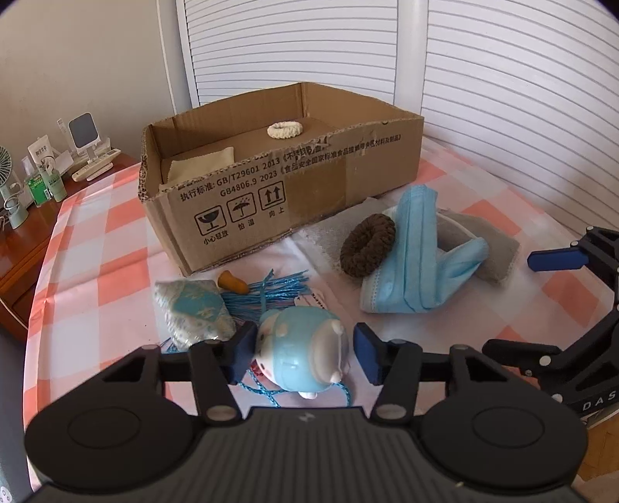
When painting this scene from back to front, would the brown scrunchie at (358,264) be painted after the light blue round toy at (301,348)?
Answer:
no
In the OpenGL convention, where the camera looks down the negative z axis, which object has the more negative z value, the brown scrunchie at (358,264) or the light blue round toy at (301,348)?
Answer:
the brown scrunchie
